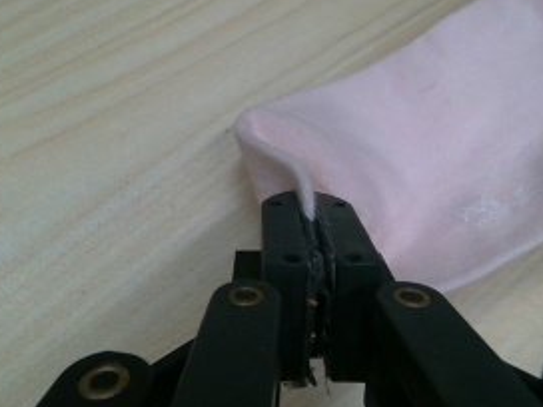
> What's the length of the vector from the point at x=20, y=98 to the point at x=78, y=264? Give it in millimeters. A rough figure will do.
56 mm
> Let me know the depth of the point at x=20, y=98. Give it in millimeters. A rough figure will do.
129 mm
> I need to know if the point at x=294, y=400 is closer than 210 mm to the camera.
Yes
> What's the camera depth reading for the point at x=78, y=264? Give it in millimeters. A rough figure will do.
113 mm
